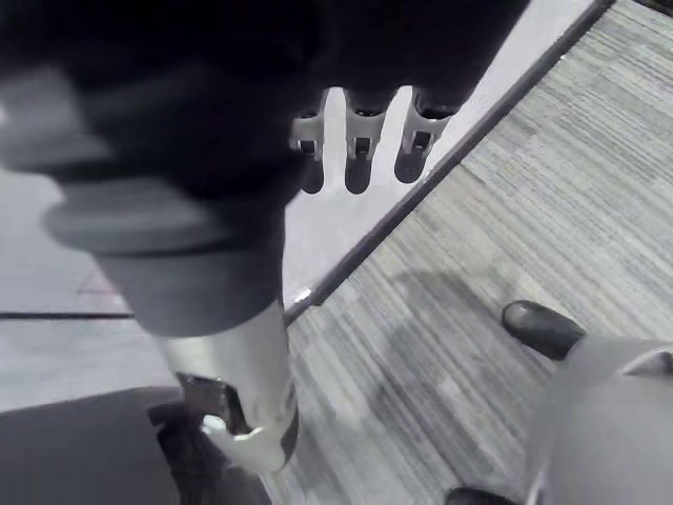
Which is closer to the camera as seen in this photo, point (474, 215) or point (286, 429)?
point (286, 429)

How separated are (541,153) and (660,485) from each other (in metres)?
0.577

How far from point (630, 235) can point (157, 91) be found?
651 mm

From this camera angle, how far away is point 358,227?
0.574 m

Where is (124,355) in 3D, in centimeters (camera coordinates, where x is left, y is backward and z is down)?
(27.5, -44.1, 12.3)

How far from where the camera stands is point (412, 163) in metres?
0.160

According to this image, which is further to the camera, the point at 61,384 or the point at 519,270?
the point at 519,270

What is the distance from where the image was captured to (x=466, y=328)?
57.4cm

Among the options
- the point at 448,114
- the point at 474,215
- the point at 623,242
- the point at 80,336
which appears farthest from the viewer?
the point at 474,215

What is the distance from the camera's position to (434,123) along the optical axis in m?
0.113

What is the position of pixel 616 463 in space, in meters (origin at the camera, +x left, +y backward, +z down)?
(-0.121, -0.131, 0.083)

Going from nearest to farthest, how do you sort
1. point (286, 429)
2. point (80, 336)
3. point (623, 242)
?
1. point (286, 429)
2. point (80, 336)
3. point (623, 242)

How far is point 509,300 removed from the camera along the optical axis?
21.52 inches

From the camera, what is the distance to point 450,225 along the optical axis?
616 mm

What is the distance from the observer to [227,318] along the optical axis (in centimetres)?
5.3

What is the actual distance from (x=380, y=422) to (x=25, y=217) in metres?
0.609

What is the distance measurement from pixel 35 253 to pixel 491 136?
2.258 ft

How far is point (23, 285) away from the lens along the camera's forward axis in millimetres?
289

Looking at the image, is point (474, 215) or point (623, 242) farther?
point (474, 215)

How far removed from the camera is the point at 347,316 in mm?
697

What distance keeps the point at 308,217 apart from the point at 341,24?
1.405 ft

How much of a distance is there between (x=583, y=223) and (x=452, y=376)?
0.328 metres

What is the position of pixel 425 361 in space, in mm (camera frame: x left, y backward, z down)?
(-185, -599, 179)
